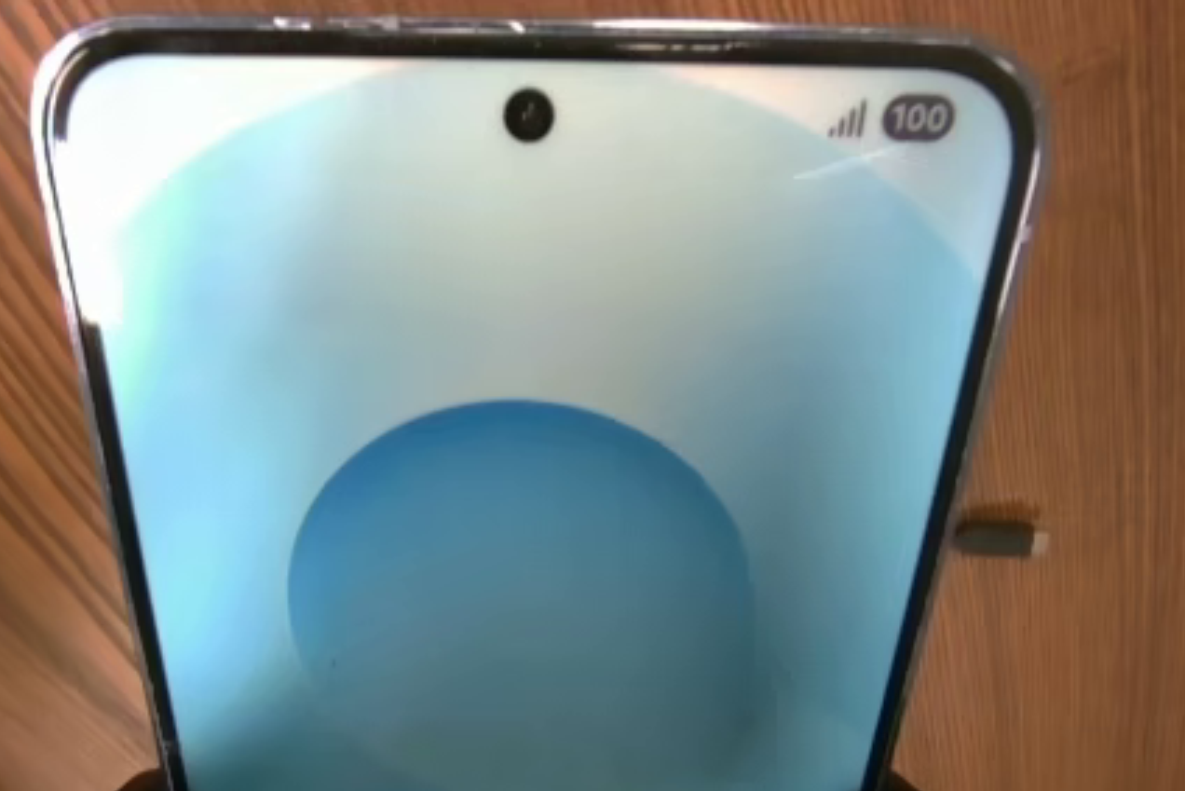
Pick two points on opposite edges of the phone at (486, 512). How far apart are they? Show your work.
Real size ≈ 7.2 cm
Opposite edges: (110, 512), (946, 512)
Apparent size = 946 - 110 = 836 px
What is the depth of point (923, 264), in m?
0.07
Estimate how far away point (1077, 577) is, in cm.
32.7
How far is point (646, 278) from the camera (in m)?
0.07
